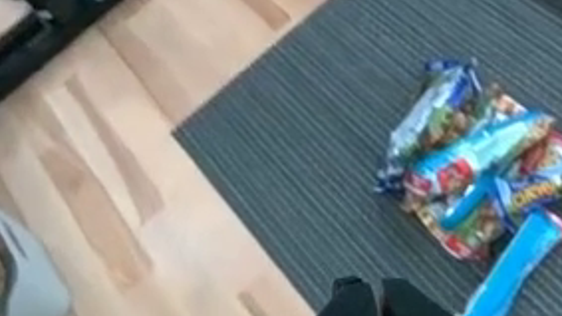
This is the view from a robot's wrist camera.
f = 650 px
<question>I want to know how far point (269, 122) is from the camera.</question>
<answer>0.641 metres</answer>
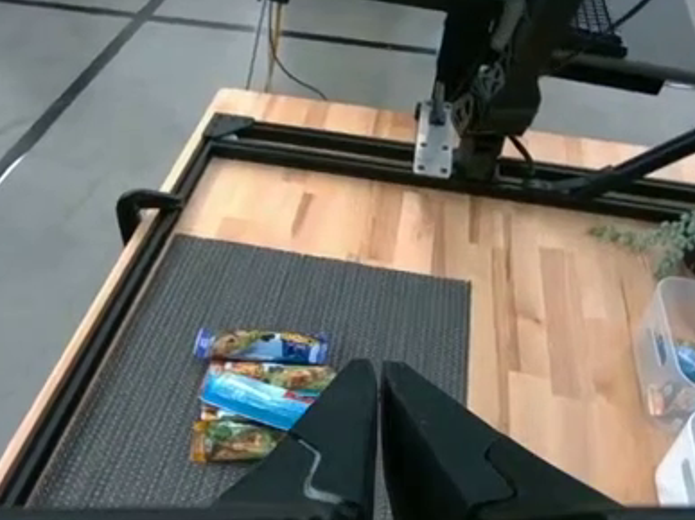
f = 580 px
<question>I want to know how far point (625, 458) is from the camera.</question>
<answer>0.538 metres</answer>
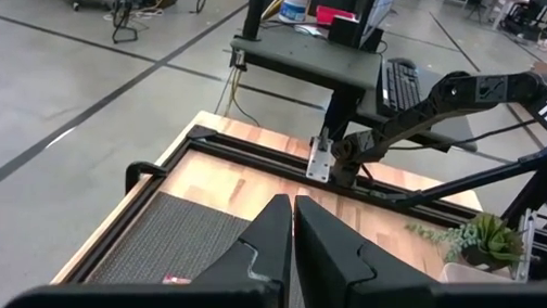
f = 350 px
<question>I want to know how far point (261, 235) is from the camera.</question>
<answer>0.076 metres</answer>
